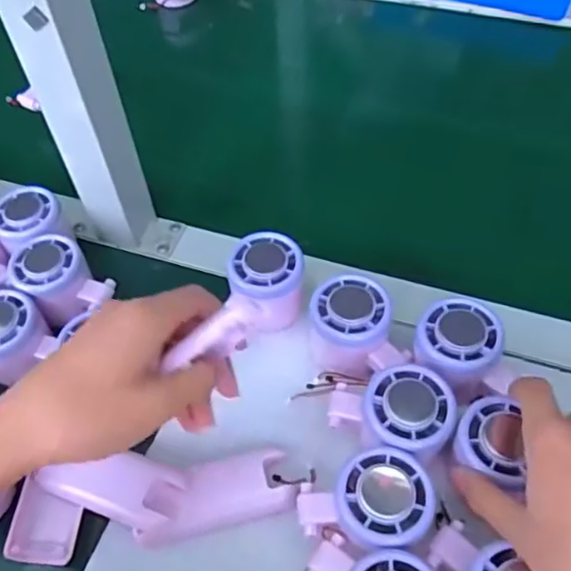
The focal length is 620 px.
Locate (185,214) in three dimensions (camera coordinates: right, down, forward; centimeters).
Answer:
(-14.7, -10.4, 90.3)

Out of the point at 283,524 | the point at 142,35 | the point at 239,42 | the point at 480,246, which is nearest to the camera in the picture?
the point at 283,524

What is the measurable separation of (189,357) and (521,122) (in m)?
0.741

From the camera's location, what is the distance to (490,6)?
29.23 inches

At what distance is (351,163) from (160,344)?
696mm

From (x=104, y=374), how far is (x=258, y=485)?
148 millimetres

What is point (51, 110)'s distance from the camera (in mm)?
424

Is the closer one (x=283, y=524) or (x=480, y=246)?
(x=283, y=524)

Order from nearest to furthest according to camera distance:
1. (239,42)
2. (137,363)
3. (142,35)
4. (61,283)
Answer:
1. (137,363)
2. (61,283)
3. (142,35)
4. (239,42)

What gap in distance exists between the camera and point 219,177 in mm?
912

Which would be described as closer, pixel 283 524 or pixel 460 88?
pixel 283 524

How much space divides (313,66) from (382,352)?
1.939 ft

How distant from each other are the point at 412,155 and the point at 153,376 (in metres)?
0.732

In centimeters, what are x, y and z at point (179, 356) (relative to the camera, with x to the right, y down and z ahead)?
(-5.5, 3.6, 31.6)

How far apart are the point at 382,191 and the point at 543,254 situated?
0.252 meters

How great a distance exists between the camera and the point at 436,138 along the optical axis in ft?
3.064

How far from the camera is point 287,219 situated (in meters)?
0.966

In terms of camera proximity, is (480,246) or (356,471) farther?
(480,246)

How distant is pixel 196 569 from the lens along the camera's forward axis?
1.212 ft

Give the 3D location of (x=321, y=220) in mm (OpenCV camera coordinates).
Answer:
(56, -102, 979)

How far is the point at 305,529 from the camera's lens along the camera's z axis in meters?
0.361

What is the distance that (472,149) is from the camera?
36.45 inches

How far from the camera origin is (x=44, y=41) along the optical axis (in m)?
0.378
